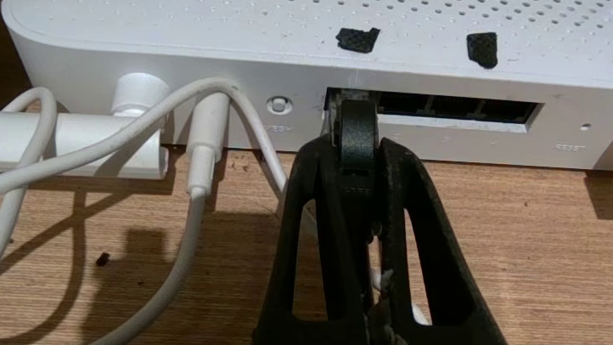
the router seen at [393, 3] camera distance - 0.14 meters
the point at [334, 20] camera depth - 0.14 meters
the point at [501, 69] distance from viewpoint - 0.13 meters
